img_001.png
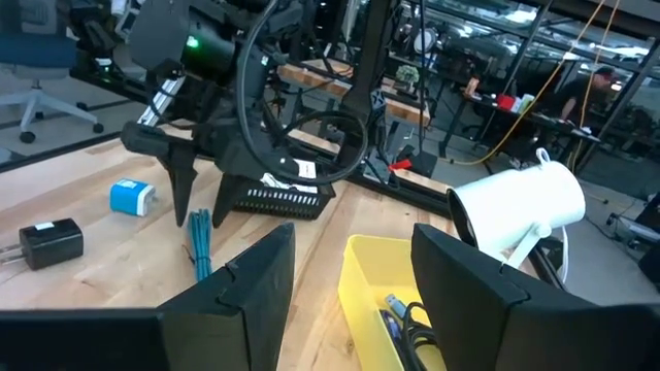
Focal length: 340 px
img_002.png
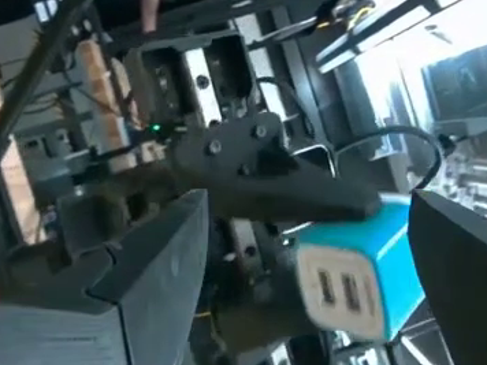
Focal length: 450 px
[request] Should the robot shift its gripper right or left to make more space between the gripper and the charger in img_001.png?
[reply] right
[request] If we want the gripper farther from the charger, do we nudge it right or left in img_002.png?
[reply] left
